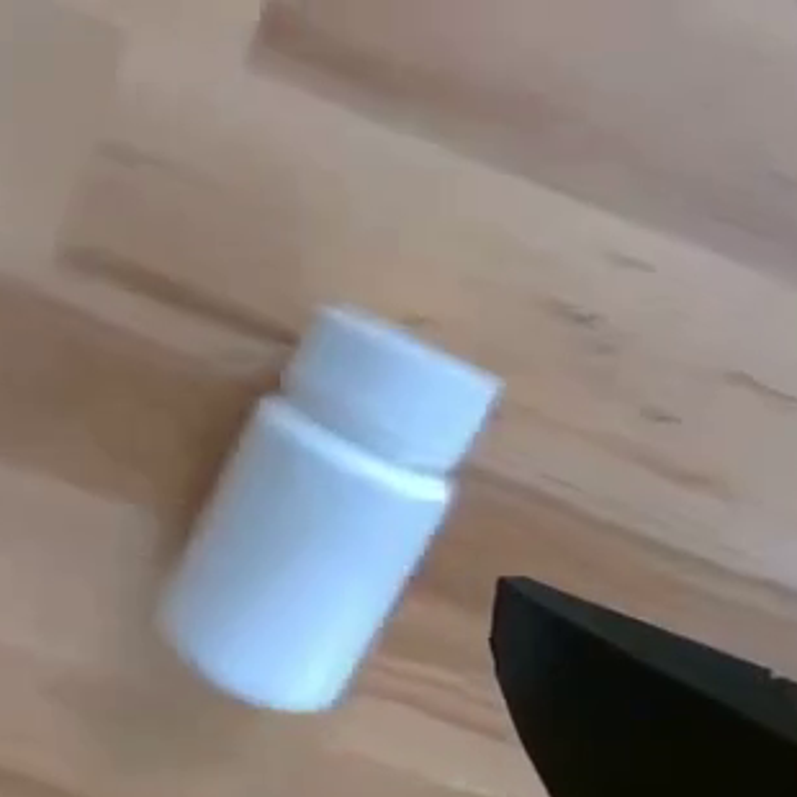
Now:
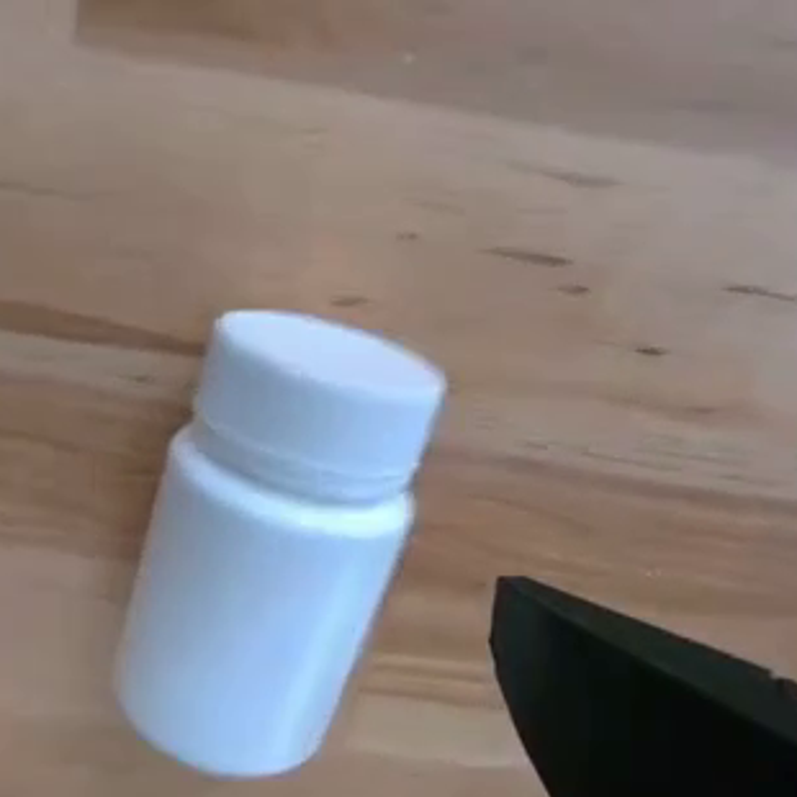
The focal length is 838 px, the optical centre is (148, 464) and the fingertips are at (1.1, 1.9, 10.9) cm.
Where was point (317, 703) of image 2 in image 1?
[346, 653]
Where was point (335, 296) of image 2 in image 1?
[409, 314]
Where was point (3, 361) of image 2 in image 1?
[121, 318]
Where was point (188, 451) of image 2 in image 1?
[278, 405]
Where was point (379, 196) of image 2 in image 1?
[459, 237]
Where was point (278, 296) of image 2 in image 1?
[365, 305]
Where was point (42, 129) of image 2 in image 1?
[204, 131]
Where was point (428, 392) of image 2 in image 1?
[486, 390]
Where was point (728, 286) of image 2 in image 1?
[728, 373]
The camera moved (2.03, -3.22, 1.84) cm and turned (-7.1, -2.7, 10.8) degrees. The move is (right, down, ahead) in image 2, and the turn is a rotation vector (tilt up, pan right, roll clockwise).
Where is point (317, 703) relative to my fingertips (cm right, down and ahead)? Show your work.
Match in image 1: (346, 653)
Lens distortion: small
With the camera's turn undone = (346, 653) rotated by (7.1, 2.7, -10.8) degrees = (406, 505)
Disparity in y = 505 - 703 = -198 px
Pixels from centre = 505 - 464 = 41 px
Depth = (focal length * move down - pixels from centre * move ahead) / disparity = (838 * (-3.22) - 41 * 1.84) / (-198) = (-2698.36 - 75.44) / (-198) = -2773.8 / (-198) = 14.0 cm
Right of the camera = (x - centre x) * depth / focal length = (317 - 148) * 14.0 / 838 = 2.8 cm
Down from the camera = (y - centre y) * depth / focal length = (703 - 464) * 14.0 / 838 = 4.0 cm
From the fingertips = (right, down, depth) - fingertips = (2.8, 4.0, 14.0) - (1.1, 1.9, 10.9) = (1.7, 2.1, 3.1) cm
Would the fingertips close on that exact spot? no
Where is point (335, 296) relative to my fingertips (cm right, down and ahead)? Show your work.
Match in image 1: (409, 314)
Lens distortion: small
With the camera's turn undone = (409, 314) rotated by (7.1, 2.7, -10.8) degrees = (418, 148)
Disparity in y = 148 - 296 = -148 px
Pixels from centre = 148 - 464 = -316 px
Depth = (focal length * move down - pixels from centre * move ahead) / disparity = (838 * (-3.22) - (-316) * 1.84) / (-148) = (-2698.36 - (-581.44)) / (-148) = -2116.92 / (-148) = 14.3 cm
Right of the camera = (x - centre x) * depth / focal length = (335 - 148) * 14.3 / 838 = 3.2 cm
Down from the camera = (y - centre y) * depth / focal length = (296 - 464) * 14.3 / 838 = -2.9 cm
From the fingertips = (right, down, depth) - fingertips = (3.2, -2.9, 14.3) - (1.1, 1.9, 10.9) = (2.1, -4.8, 3.4) cm
Would the fingertips close on that exact spot? no
